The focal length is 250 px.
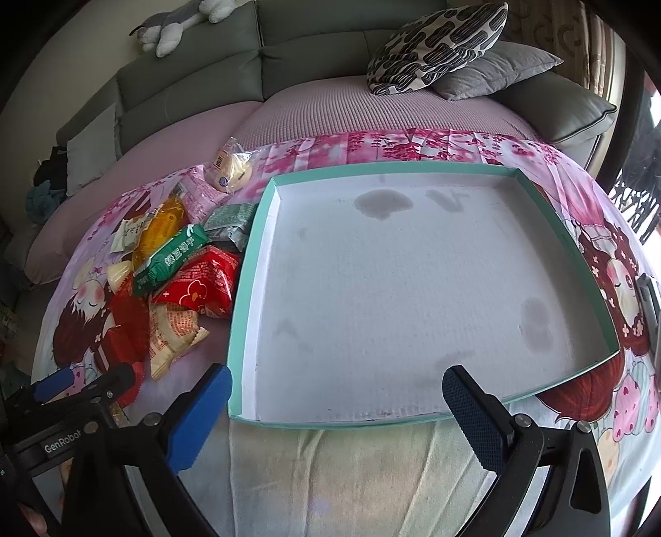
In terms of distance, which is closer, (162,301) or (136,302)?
(162,301)

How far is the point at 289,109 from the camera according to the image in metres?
0.46

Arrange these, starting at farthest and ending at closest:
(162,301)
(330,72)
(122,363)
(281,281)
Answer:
1. (330,72)
2. (281,281)
3. (162,301)
4. (122,363)

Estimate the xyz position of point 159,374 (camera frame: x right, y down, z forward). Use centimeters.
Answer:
(-14.0, 6.5, 15.9)

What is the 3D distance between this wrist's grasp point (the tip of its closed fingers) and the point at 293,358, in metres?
0.05

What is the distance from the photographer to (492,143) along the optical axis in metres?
0.31

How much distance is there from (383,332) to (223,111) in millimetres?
929

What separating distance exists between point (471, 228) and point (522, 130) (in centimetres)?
44.0

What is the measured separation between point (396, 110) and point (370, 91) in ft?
0.41

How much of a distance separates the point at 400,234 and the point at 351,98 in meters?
0.42

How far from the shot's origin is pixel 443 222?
0.22 metres

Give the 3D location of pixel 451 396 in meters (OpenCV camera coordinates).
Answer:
(0.049, 0.045, 0.093)

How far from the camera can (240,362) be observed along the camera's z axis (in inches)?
6.06

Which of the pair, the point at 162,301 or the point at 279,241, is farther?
the point at 279,241

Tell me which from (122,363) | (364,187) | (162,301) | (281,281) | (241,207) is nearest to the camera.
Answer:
(122,363)

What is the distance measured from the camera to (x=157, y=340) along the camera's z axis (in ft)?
0.51

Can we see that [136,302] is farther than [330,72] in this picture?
No

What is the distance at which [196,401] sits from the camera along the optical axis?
0.07 metres

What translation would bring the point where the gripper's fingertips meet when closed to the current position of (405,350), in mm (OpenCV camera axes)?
(46, 3, 34)

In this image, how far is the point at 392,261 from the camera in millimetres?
203

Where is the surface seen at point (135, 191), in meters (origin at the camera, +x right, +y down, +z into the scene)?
(-0.426, -0.213, 0.386)

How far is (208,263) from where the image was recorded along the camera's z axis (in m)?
0.17

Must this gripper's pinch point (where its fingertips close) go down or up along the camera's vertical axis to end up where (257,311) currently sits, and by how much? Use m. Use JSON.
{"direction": "up", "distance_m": 0.021}

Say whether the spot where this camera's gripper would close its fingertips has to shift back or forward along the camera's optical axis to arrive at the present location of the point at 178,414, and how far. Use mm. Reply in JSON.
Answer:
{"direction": "back", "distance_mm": 63}

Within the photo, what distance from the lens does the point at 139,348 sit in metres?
0.18

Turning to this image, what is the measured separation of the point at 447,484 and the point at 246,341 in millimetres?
165

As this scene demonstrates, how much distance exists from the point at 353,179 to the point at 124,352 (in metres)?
0.29
